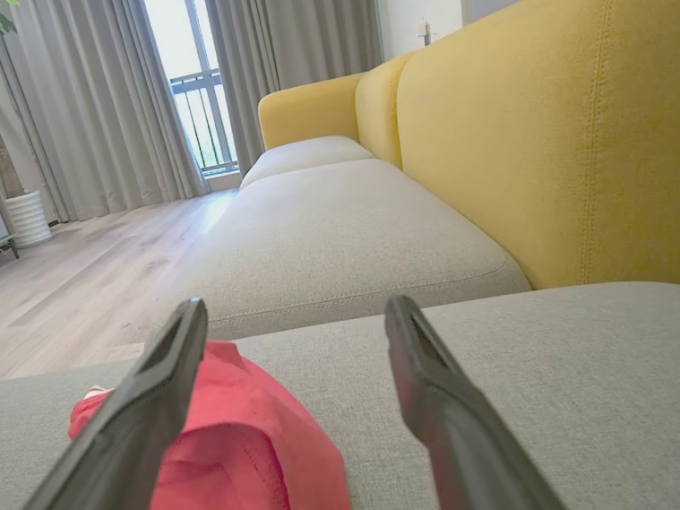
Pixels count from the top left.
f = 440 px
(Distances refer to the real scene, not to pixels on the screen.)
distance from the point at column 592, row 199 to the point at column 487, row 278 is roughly 0.151 m
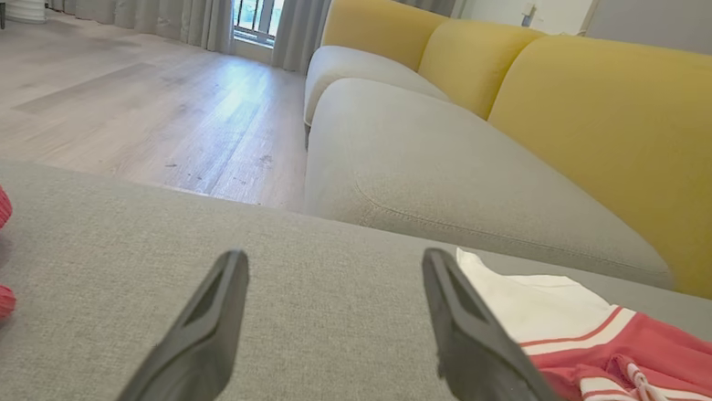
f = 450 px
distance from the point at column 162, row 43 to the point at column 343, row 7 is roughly 1.379 m
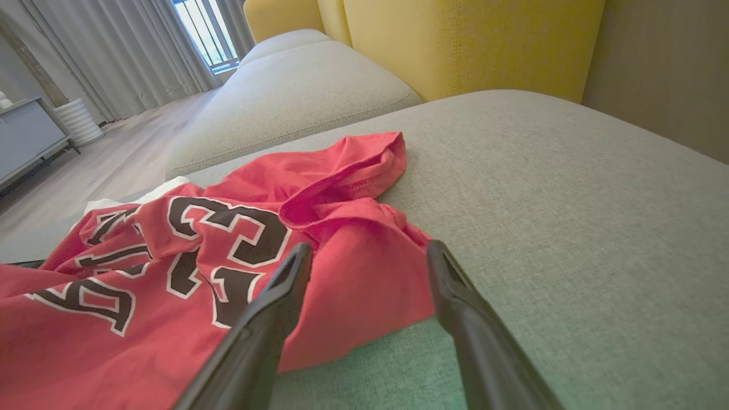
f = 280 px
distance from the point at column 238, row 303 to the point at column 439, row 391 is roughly 0.111 m
